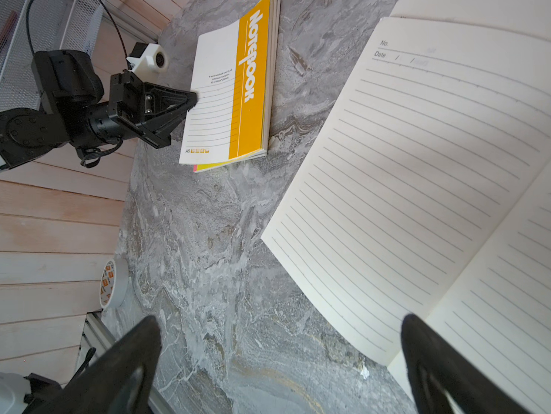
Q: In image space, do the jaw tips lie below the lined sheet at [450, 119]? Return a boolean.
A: True.
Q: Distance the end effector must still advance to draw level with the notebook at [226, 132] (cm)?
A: 26.9 cm more.
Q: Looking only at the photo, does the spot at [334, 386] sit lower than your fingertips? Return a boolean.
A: True.
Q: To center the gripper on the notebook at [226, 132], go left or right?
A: For the notebook at [226, 132], it's left.
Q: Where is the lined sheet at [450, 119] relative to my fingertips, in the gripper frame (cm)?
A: Move 12.2 cm right, 4.9 cm up and 12.3 cm forward.
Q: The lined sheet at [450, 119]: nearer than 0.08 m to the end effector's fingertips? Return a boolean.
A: false
